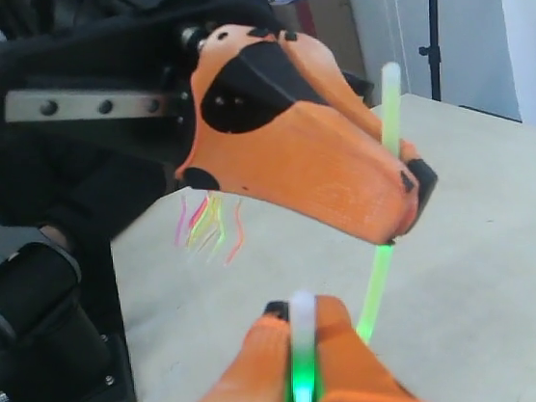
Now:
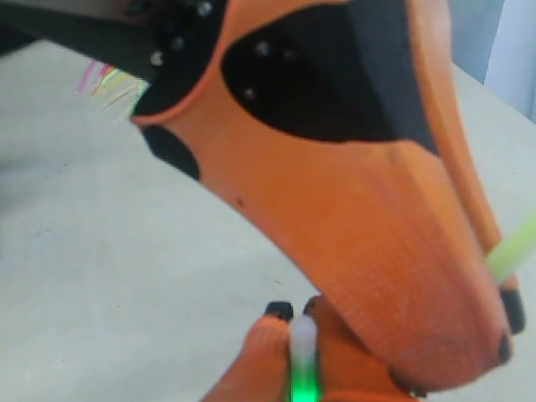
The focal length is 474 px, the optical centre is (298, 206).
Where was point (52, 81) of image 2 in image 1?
[155, 244]
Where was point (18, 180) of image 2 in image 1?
[147, 329]
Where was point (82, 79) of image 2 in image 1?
[176, 234]
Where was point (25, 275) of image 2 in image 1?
out of view
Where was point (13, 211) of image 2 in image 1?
[148, 355]
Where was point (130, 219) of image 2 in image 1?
[237, 334]
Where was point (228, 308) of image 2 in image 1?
hidden
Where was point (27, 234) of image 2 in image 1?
[162, 370]
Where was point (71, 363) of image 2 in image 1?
out of view
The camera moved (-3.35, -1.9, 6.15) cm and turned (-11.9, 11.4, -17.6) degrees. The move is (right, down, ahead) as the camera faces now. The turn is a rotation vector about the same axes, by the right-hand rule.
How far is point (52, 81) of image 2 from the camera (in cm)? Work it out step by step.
In image 1: (155, 244)
Lens distortion: small
Corrected for the turn = (155, 244) rotated by (11.9, -11.4, 17.6) degrees = (52, 80)
Parallax in y = 80 - 81 = -1 px, too small to triangulate
Depth ≈ 59.0 cm
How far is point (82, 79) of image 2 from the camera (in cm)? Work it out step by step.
In image 1: (176, 234)
Lens distortion: small
Corrected for the turn = (176, 234) rotated by (11.9, -11.4, 17.6) degrees = (79, 77)
Parallax in x = 79 - 82 = -3 px, too small to triangulate
Depth ≈ 60.3 cm
